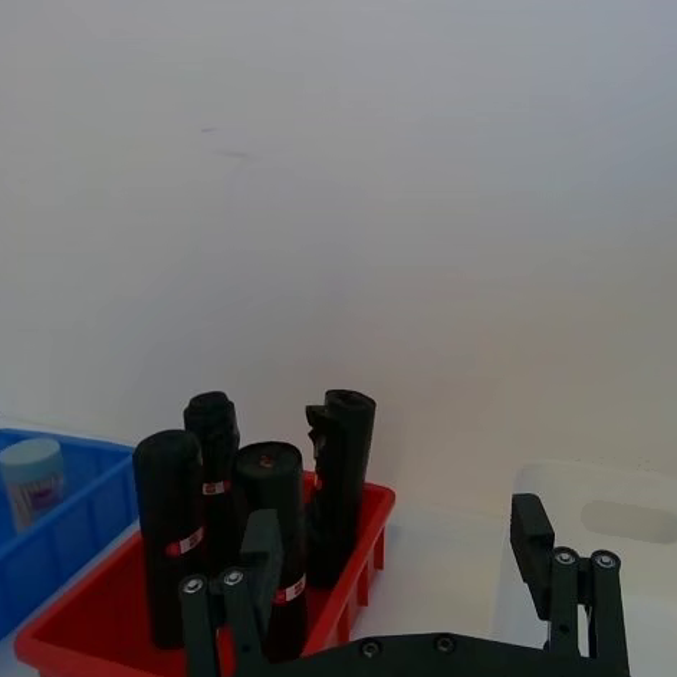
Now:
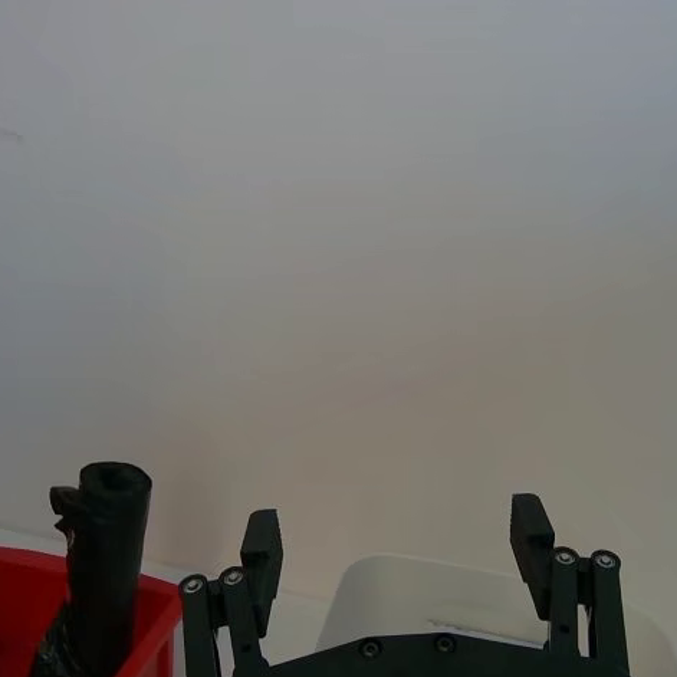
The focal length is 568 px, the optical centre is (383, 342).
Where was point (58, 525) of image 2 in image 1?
[310, 434]
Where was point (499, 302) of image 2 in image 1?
[630, 258]
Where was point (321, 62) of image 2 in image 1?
[481, 81]
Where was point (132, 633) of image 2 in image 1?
[360, 517]
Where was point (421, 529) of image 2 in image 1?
[567, 450]
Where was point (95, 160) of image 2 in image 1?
[302, 171]
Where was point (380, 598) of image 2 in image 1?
[547, 490]
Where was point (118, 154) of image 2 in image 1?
[320, 165]
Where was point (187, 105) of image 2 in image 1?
[375, 123]
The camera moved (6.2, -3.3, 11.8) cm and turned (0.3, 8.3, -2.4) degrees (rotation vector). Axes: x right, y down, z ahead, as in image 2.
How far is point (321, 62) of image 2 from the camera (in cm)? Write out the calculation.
In image 1: (481, 81)
Lens distortion: small
With the camera's turn undone = (481, 81) rotated by (-0.3, -8.3, 2.4) degrees = (408, 91)
Shift in x = 408 - 321 = 87 px
Pixels from centre = 408 - 383 = 25 px
Depth = (focal length · move right - pixels from centre · move ahead) / shift = (568 · 6.2 - 25 · 11.8) / 87 = (3521.6 - 295) / 87 = 3226.6 / 87 = 37.1 cm
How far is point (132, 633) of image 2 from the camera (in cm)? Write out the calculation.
In image 1: (360, 517)
Lens distortion: small
With the camera's turn undone = (360, 517) rotated by (-0.3, -8.3, 2.4) degrees = (269, 520)
Shift in x = 269 - 132 = 137 px
Pixels from centre = 269 - 383 = -114 px
Depth = (focal length · move right - pixels from centre · move ahead) / shift = (568 · 6.2 - (-114) · 11.8) / 137 = (3521.6 - (-1345.2)) / 137 = 4866.8 / 137 = 35.5 cm
